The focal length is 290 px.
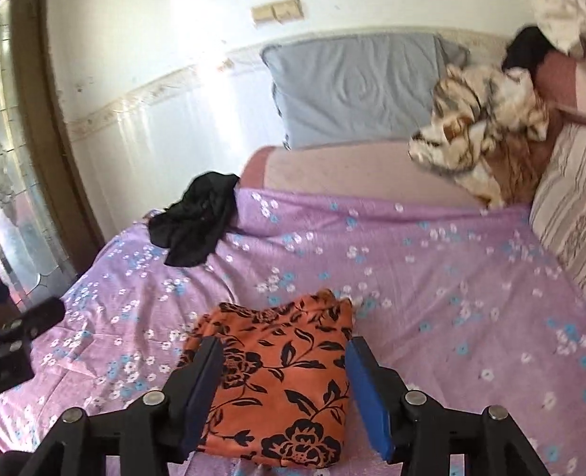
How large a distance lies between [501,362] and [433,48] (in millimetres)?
881

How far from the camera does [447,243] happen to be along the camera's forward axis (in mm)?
605

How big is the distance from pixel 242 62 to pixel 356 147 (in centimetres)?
52.0

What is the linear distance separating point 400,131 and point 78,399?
3.324 ft

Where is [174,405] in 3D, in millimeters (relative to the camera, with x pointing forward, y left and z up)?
(71, 35, -49)

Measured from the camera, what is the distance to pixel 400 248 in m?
0.626

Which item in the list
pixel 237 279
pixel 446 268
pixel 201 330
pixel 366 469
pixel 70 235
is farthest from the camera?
pixel 70 235

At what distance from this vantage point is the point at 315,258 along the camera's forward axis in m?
0.654

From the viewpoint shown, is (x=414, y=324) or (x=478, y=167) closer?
(x=414, y=324)

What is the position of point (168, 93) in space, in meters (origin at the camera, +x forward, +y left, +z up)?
(0.973, 0.481, 0.582)

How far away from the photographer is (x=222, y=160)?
1077mm

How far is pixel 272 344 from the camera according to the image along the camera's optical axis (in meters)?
0.361

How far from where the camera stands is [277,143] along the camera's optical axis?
3.331ft

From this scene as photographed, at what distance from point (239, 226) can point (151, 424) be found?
785 mm

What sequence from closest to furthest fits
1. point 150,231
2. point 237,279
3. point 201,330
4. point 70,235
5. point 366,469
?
point 366,469 → point 201,330 → point 237,279 → point 150,231 → point 70,235

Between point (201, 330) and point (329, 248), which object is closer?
point (201, 330)

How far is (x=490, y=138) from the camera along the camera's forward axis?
2.046 feet

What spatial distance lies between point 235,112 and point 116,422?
3.501 ft

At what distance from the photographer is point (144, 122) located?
103.9 cm

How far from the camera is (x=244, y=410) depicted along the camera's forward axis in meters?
0.264

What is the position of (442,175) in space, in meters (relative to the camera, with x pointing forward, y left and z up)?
(0.688, -0.393, 0.173)

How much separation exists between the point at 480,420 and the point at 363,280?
19.45 inches

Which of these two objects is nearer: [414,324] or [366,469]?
[366,469]
